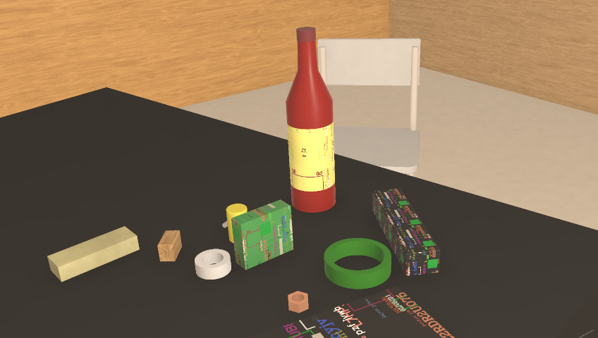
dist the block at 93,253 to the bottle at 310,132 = 0.38m
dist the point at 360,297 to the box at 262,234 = 0.17m
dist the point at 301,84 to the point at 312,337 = 0.41m
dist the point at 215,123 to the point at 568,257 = 0.86m
